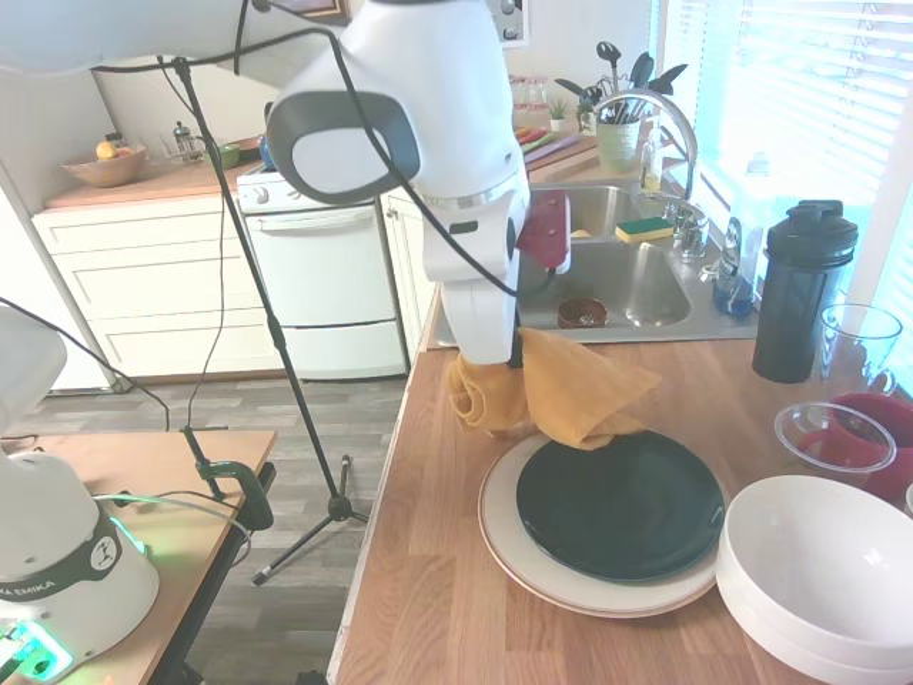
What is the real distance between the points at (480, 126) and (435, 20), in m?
0.068
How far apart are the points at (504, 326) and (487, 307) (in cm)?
2.1
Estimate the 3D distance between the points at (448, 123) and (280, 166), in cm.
12.6
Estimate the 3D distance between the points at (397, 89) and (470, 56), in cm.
5.1
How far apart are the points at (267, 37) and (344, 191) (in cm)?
16.2
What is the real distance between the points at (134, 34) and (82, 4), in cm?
4.8
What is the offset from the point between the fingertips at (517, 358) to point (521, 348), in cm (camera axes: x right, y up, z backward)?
0.1, 1.1, 2.9
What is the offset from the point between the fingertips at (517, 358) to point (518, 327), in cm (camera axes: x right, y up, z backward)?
-0.3, 3.2, 3.9
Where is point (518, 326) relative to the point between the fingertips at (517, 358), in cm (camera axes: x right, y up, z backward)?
-0.3, 3.3, 3.8
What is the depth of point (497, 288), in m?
0.404
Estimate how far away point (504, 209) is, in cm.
40.7
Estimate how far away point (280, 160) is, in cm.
39.2
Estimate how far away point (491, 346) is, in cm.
42.9
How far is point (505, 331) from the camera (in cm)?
42.1
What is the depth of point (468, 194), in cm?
40.7
